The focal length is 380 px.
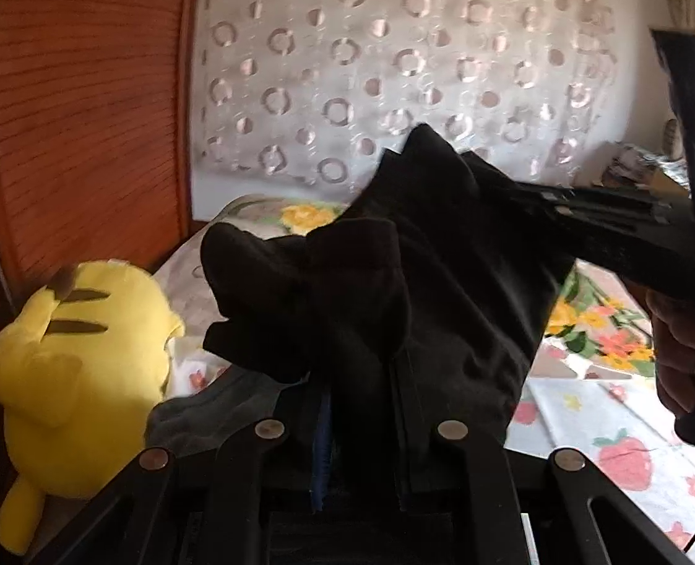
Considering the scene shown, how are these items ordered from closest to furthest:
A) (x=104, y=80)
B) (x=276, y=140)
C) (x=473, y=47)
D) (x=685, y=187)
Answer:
(x=104, y=80) < (x=685, y=187) < (x=473, y=47) < (x=276, y=140)

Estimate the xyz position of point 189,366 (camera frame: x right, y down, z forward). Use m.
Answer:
(-0.233, 0.125, 0.524)

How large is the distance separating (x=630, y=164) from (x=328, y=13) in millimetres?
1730

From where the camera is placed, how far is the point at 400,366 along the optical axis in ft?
0.33

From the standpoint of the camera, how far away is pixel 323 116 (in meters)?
1.76

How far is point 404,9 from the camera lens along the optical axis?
4.748 ft

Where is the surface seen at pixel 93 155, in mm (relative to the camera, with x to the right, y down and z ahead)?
(-487, -236, 583)

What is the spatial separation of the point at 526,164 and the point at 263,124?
54.25 inches

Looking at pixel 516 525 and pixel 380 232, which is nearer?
pixel 516 525

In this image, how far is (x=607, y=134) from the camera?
63.86 inches

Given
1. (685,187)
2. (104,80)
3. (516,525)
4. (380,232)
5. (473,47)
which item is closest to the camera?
(516,525)

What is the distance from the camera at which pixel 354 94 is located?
5.551 ft

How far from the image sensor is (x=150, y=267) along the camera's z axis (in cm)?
91.9

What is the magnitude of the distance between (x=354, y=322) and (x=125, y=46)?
81.3 cm

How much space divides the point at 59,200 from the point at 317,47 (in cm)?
148.8

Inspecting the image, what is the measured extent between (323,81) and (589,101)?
4.568 feet

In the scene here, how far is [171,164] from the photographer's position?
3.030 ft

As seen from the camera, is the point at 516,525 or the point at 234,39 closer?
the point at 516,525

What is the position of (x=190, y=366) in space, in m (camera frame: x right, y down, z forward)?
(-0.232, 0.125, 0.524)

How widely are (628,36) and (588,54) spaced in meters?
0.32

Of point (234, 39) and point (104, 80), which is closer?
point (104, 80)

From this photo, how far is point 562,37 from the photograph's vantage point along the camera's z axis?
1400 mm

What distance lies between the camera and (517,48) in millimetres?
1480
